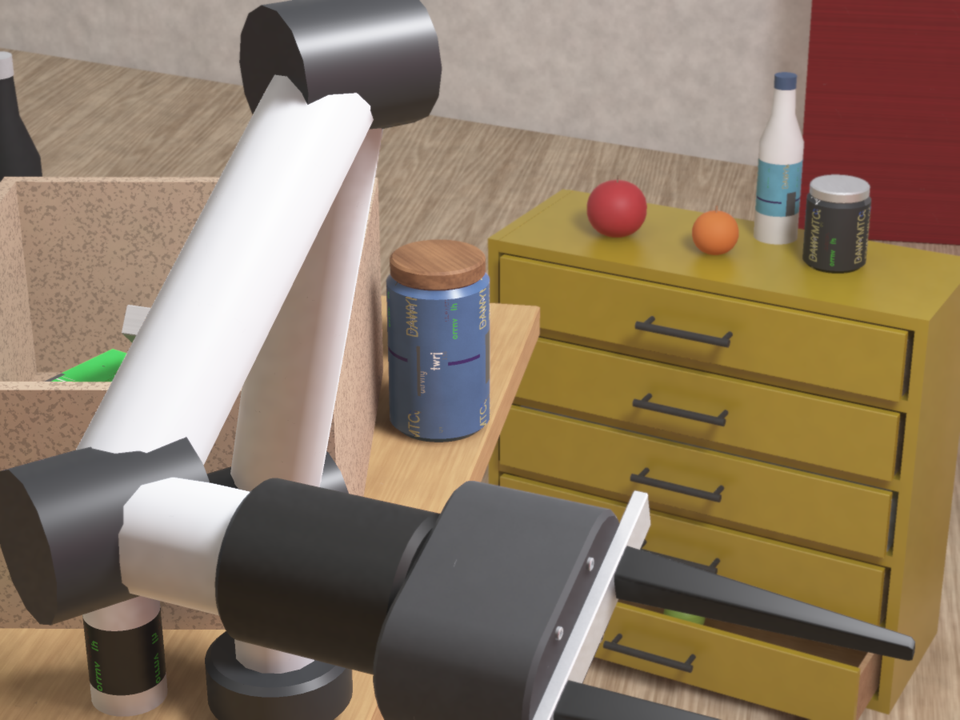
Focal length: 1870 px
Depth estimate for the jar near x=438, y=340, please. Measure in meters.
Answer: 1.41
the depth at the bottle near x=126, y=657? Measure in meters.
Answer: 1.10
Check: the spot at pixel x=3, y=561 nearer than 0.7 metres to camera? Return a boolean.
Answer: False
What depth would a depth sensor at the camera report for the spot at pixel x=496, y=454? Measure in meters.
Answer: 2.74
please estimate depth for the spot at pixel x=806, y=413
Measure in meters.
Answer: 2.45
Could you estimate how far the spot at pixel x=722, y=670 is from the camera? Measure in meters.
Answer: 2.58
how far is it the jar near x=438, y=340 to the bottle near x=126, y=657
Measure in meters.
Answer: 0.40
